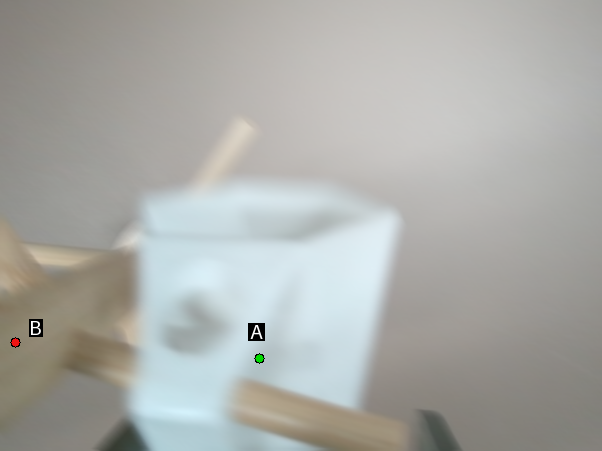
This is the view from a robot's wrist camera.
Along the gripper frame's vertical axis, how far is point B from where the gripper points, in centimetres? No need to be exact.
up by 6 cm
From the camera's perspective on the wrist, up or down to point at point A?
up
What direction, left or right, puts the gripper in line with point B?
left
